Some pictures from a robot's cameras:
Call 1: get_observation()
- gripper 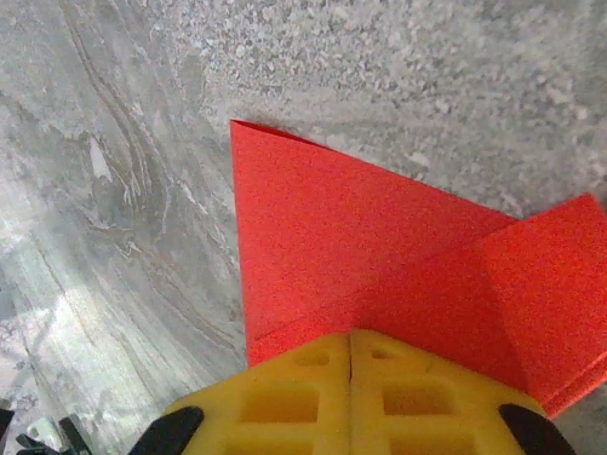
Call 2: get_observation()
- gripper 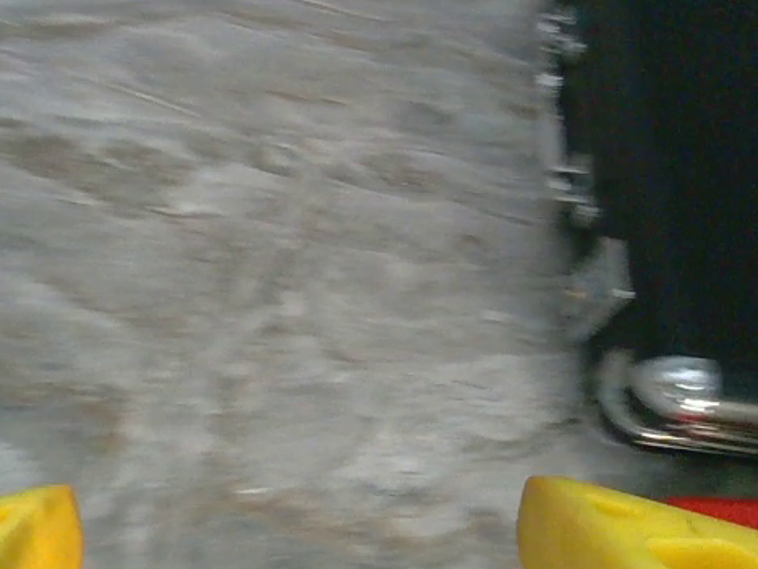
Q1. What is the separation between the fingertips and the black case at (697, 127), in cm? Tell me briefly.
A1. Something like 22.6 centimetres.

